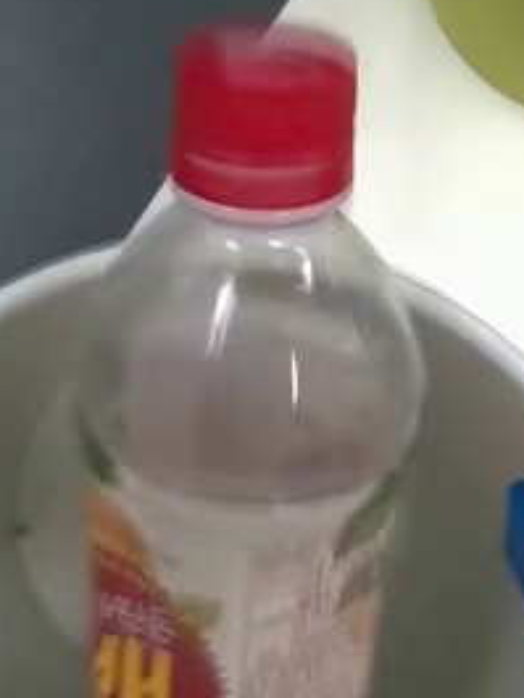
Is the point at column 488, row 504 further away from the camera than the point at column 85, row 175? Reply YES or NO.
NO
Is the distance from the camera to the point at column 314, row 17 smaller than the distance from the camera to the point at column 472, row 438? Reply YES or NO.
NO
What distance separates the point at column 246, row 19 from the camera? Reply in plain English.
Estimated at 454 millimetres.
